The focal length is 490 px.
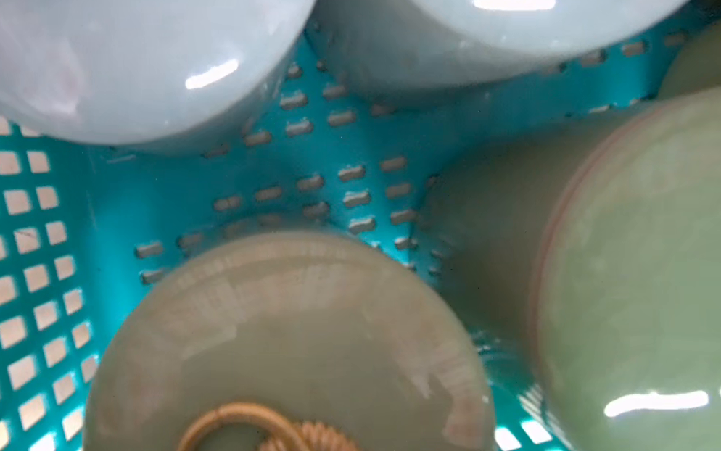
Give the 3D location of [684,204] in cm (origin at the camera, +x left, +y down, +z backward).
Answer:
(-5.4, -0.3, -9.8)

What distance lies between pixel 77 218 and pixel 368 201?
0.333ft

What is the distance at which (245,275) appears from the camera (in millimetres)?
79

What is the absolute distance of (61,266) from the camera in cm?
13.8

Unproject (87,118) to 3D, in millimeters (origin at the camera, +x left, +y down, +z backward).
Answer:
(47, -17, -77)

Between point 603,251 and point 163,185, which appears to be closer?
point 603,251

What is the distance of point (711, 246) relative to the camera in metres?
0.10

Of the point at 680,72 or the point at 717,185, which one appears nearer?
the point at 717,185

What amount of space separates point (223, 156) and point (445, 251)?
7.9 cm

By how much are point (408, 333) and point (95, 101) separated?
0.209 ft

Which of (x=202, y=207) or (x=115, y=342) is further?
(x=202, y=207)

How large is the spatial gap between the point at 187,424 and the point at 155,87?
53 mm

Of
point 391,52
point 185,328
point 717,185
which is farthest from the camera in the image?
point 391,52

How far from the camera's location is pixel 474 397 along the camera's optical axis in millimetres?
88

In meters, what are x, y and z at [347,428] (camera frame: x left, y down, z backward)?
(0.003, 0.031, -0.080)

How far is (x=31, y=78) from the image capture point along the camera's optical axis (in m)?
0.07

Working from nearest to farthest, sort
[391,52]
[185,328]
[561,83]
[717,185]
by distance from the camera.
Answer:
[185,328] → [717,185] → [391,52] → [561,83]

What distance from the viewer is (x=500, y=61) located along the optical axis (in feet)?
0.36

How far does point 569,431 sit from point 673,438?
1.7cm

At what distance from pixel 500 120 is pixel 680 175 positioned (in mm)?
92

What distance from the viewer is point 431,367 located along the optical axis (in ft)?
0.28

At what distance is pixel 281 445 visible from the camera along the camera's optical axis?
7.5cm

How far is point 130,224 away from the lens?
161 mm
